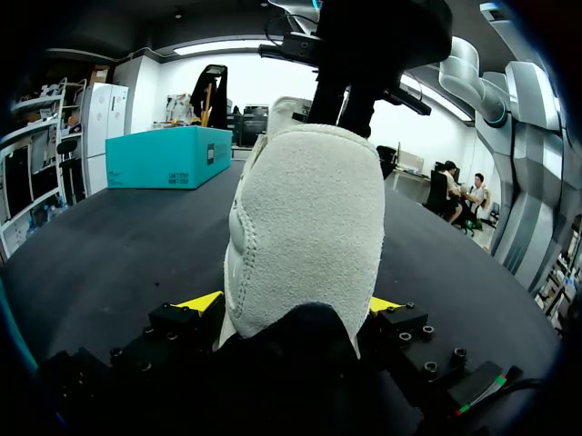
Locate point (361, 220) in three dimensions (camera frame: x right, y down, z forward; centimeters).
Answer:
(2.8, -0.1, 7.2)

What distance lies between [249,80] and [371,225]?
3.356m

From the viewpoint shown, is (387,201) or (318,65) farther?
(387,201)

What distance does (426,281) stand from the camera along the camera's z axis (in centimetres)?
17.6

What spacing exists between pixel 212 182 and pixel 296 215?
44.5 centimetres

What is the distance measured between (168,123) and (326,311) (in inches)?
146.98

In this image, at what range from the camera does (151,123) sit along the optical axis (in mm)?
2487

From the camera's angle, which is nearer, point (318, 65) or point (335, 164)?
point (335, 164)

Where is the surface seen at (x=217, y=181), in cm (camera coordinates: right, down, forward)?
(-18.8, -10.9, 47.2)

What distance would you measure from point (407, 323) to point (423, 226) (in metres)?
0.378

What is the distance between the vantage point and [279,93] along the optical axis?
2572 millimetres

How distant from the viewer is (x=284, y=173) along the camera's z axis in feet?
0.243

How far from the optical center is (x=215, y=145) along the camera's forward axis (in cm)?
47.9

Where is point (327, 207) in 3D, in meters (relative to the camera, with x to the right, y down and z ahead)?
(0.014, -0.006, 0.071)

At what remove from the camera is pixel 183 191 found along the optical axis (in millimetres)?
368

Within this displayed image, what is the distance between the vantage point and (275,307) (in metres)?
0.069

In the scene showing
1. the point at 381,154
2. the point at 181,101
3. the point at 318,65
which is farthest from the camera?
the point at 181,101

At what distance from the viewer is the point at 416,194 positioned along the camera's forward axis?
3361mm

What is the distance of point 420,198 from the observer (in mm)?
3410

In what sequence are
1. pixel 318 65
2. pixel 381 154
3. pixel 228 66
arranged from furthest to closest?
pixel 228 66, pixel 381 154, pixel 318 65

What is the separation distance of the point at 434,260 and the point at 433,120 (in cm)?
431.4

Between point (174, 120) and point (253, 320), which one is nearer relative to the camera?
point (253, 320)

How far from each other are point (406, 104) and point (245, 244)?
156mm
